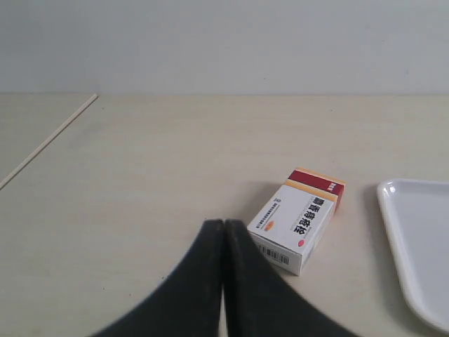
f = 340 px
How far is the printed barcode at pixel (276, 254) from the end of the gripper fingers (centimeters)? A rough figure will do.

22 centimeters

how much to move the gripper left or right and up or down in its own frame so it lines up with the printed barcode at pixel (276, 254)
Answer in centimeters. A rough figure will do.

right by 5 centimeters, down by 13 centimeters

